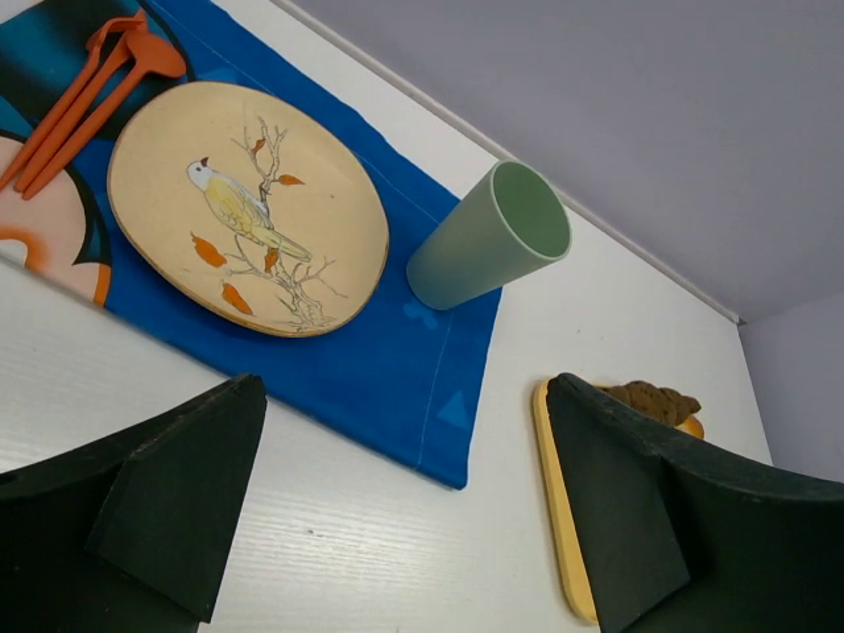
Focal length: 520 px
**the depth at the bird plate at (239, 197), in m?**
Approx. 0.370 m.

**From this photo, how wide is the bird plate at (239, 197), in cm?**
Approx. 19.1 cm.

